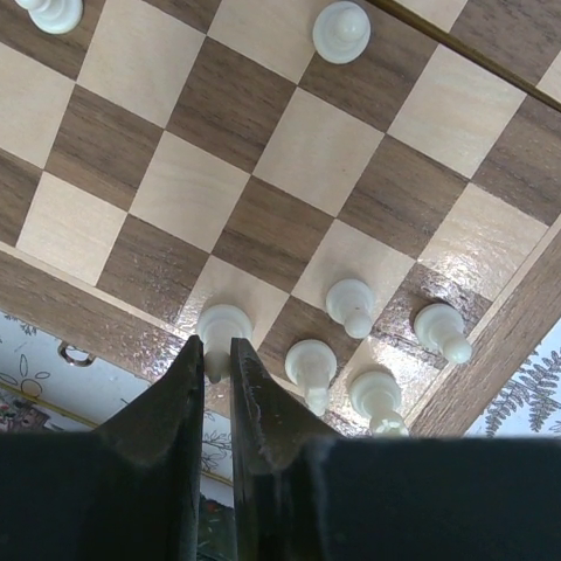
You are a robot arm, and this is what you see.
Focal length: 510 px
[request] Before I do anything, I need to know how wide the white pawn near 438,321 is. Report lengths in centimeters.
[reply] 1.5 centimeters
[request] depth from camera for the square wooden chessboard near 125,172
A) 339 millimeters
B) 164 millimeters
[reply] B
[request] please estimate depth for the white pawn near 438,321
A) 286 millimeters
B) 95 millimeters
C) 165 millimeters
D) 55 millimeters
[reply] C
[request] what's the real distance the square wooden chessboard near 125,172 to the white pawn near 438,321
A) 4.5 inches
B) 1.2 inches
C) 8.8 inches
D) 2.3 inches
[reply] A
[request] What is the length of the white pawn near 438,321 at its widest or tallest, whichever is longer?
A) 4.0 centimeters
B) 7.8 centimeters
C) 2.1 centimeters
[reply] C
